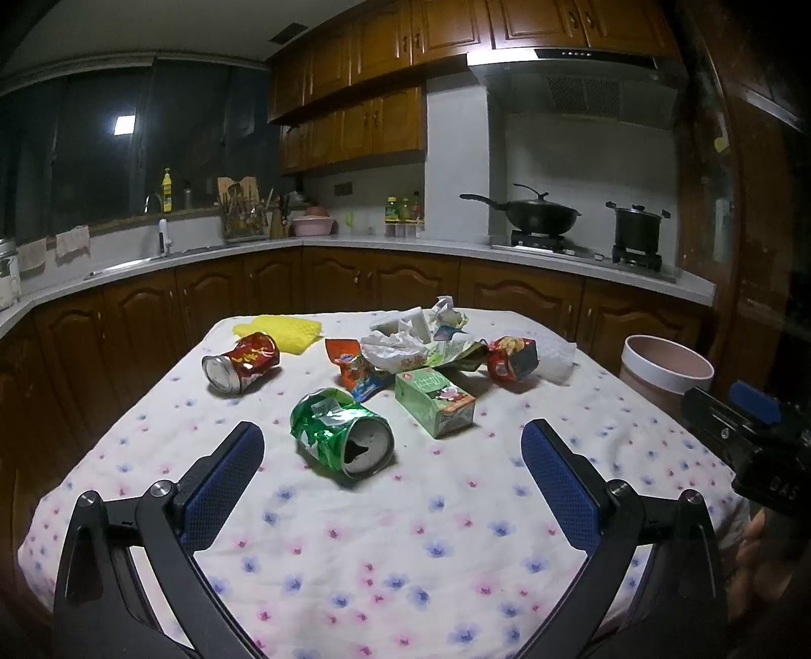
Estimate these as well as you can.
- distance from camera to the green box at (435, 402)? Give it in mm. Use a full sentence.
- Seen from the camera, the green box at (435, 402) lies at a depth of 298 mm.
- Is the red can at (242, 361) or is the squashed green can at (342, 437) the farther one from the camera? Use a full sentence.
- For the red can at (242, 361) versus the squashed green can at (342, 437), the deeper object is the red can.
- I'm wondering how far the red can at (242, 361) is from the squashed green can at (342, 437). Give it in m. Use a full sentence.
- The squashed green can at (342, 437) and the red can at (242, 361) are 0.193 m apart.
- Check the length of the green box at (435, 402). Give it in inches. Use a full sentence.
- The maximum extent of the green box at (435, 402) is roughly 3.7 in.
